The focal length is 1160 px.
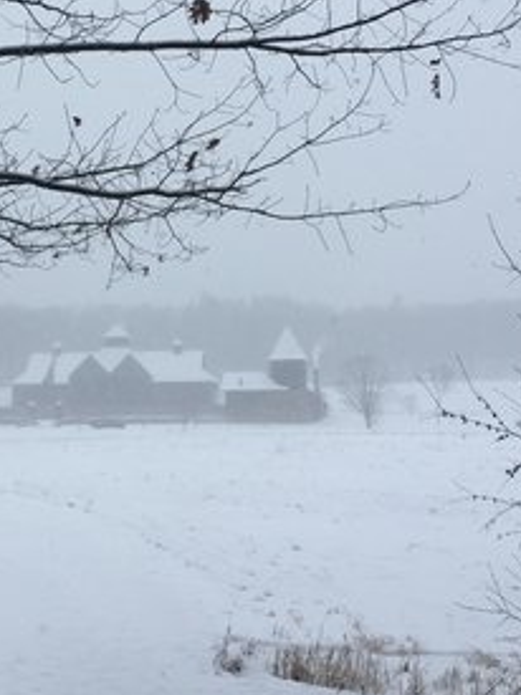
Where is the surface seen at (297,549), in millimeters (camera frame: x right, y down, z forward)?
(737, 4291, 25991)

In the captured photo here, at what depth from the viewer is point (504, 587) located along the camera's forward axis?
74.8 feet

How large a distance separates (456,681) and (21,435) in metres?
58.9

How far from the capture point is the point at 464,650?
1661cm

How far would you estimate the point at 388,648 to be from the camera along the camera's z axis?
53.6 feet

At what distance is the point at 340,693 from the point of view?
11223 mm

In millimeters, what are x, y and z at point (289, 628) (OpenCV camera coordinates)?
(375, 3968, 17411)

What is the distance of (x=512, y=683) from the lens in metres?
13.1

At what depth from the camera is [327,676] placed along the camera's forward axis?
40.7 feet

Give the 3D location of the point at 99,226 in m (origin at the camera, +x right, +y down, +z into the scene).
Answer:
(-0.68, -0.51, 4.85)

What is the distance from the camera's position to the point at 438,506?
34.6 metres

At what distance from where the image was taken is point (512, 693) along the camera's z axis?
11.8 meters

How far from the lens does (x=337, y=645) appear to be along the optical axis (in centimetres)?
1611
